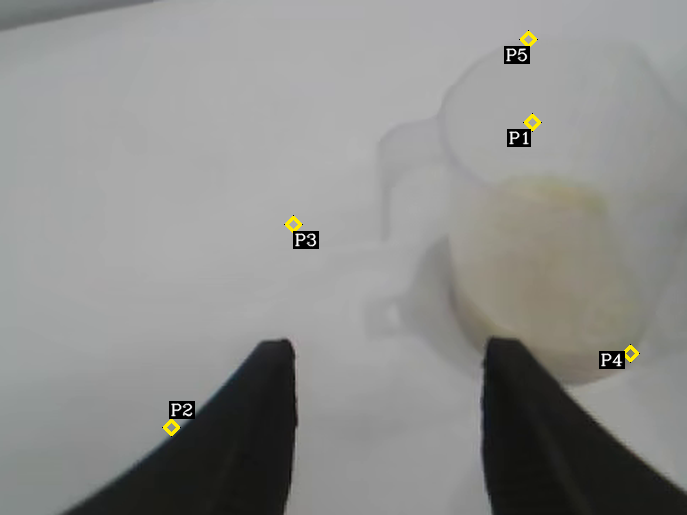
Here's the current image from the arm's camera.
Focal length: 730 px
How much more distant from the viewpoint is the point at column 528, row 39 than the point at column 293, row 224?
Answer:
7 centimetres, approximately.
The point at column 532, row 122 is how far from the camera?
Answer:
It's about 24 centimetres away.
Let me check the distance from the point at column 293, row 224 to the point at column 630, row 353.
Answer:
~13 centimetres
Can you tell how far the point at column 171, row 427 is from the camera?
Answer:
It's roughly 22 centimetres from the lens.
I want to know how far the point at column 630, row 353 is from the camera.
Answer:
Close to 22 centimetres.
